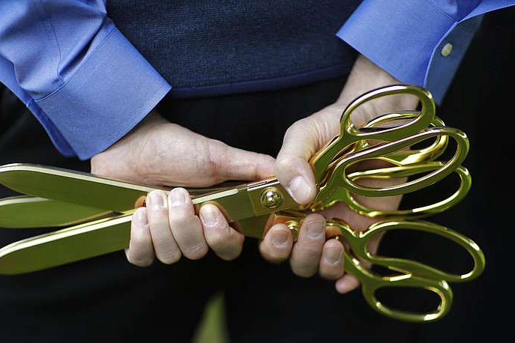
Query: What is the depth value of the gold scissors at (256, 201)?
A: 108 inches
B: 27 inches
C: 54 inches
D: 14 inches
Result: B: 27 inches
